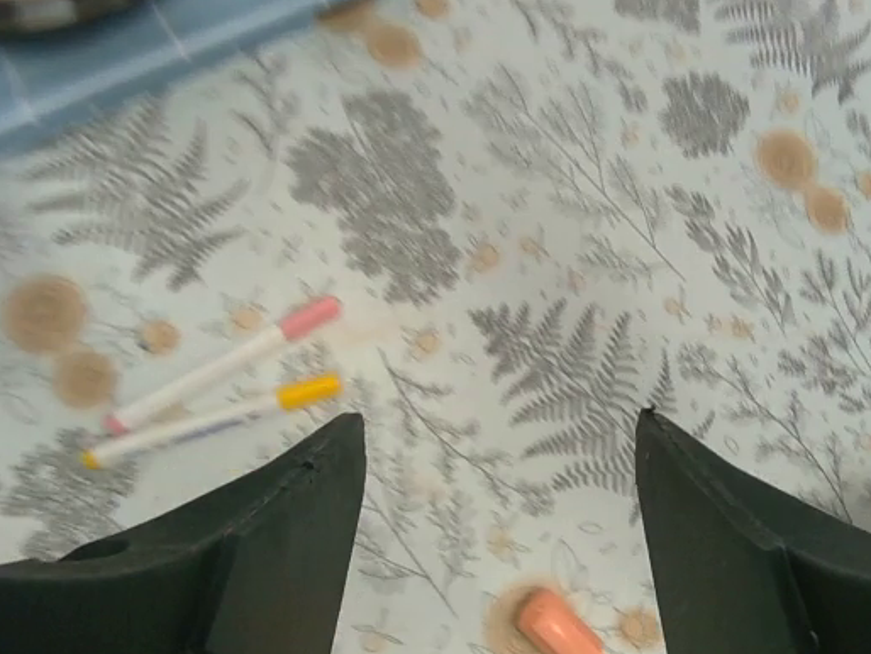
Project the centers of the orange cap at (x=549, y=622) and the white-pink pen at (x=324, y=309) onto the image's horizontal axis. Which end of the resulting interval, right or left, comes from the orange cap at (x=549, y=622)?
Right
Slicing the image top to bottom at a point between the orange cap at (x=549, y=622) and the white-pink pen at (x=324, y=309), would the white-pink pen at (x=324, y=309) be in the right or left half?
Left
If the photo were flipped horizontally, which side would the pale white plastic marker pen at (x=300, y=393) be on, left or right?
Right
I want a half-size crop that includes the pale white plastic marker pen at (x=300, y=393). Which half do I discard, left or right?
Right
